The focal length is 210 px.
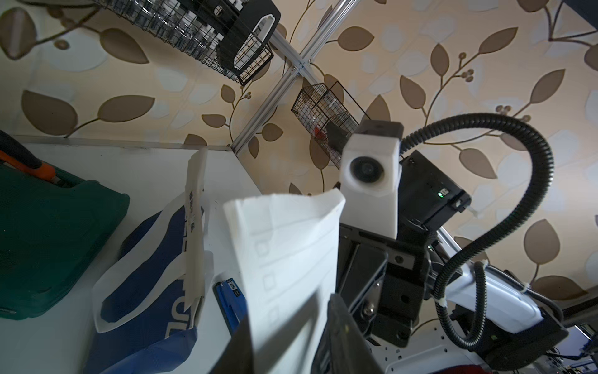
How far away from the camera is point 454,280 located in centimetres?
26.3

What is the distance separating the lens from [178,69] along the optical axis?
0.491 m

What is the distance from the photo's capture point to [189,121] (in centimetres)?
63.2

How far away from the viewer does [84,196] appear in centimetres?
33.5

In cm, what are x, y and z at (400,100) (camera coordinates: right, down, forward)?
(32.0, -25.2, 65.5)

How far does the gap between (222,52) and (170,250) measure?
0.970ft

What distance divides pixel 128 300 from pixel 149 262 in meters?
0.043

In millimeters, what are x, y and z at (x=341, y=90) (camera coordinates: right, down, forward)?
(148, -309, 721)

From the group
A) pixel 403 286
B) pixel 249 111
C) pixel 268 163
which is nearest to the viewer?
pixel 403 286

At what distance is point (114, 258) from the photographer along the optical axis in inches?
14.18

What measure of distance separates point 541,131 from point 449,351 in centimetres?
56.7

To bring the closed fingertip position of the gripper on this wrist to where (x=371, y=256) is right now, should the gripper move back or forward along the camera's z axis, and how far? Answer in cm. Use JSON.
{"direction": "forward", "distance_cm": 6.3}

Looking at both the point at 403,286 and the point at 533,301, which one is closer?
the point at 403,286

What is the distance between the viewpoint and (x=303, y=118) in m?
0.639

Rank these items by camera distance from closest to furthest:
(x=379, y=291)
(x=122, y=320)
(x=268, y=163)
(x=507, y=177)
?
(x=379, y=291) → (x=122, y=320) → (x=507, y=177) → (x=268, y=163)

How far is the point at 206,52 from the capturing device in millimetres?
327

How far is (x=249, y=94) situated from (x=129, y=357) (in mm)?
686

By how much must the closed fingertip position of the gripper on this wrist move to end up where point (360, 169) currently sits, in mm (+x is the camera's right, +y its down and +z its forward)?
(46, -62, 60)

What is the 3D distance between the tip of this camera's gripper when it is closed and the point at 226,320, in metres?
0.420

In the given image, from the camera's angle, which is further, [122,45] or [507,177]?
[507,177]

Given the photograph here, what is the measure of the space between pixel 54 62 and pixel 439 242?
0.646 m

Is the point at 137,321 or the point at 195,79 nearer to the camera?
the point at 137,321

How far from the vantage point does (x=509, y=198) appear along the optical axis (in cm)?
57.7

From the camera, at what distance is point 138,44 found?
40.1 centimetres

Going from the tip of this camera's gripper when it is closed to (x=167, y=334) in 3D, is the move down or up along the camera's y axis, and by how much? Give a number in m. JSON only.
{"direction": "down", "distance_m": 0.099}

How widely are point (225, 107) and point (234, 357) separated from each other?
2.407 feet

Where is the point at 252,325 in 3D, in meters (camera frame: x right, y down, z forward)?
(-0.013, 0.036, 0.058)
